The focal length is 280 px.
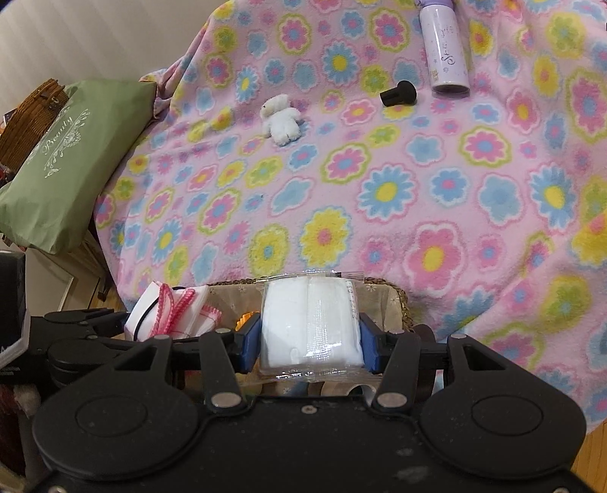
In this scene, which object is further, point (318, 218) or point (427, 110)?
point (427, 110)

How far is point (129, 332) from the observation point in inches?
7.54

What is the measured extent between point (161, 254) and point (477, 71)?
56.8cm

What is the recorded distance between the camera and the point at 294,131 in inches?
16.68

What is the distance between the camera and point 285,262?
298 mm

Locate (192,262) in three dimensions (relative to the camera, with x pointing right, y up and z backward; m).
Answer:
(-0.159, -0.015, -0.358)

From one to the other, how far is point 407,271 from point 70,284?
2027mm

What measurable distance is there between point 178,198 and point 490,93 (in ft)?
1.741

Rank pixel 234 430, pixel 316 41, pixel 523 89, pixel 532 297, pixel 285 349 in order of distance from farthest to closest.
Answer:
pixel 316 41 → pixel 523 89 → pixel 532 297 → pixel 285 349 → pixel 234 430

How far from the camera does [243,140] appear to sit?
19.20 inches

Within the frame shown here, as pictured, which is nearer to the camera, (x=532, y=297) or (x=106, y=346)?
(x=106, y=346)

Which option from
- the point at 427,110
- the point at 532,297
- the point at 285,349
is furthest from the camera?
the point at 427,110

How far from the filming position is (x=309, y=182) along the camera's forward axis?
0.351m

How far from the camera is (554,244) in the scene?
0.187 meters

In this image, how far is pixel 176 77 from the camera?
0.517 metres

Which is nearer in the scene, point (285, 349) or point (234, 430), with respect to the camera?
point (234, 430)

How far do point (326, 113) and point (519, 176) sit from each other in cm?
32.4

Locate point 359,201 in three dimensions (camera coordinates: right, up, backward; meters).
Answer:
(0.052, 0.054, -0.299)

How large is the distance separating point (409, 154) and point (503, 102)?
0.172m

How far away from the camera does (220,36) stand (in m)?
0.410

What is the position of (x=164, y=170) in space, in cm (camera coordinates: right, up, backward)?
(-30.3, 16.7, -51.5)

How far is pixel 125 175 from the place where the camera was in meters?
0.502

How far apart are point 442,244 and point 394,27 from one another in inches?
14.71
